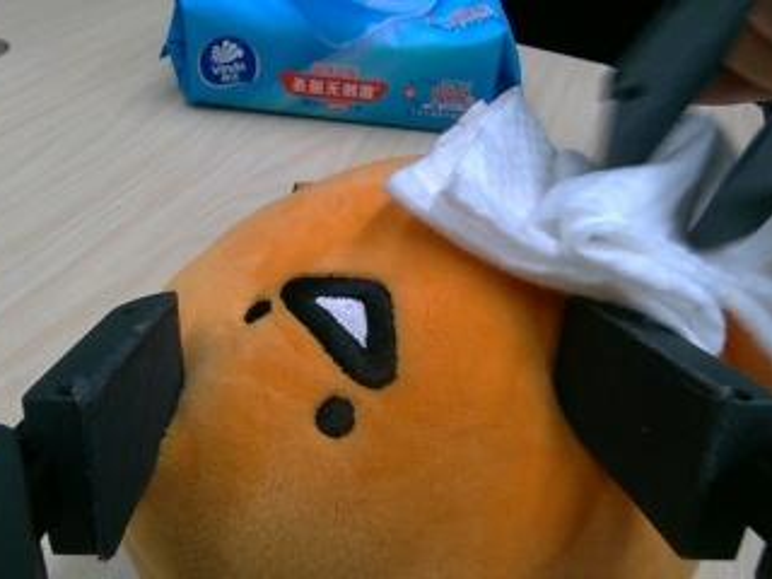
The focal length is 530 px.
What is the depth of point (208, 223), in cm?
25.0
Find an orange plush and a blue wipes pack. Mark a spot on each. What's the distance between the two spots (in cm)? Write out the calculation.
Orange plush: pixel (375, 454), depth: about 8.3 cm
Blue wipes pack: pixel (392, 63), depth: about 28.8 cm
Gap across the image: about 15.3 cm
Depth gap = 28.8 - 8.3 = 20.5 cm
Distance = sqrt(gap across the image^2 + depth gap^2) = sqrt(15.3^2 + 20.5^2) = 25.6 cm
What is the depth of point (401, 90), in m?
0.298
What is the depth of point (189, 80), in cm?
31.1
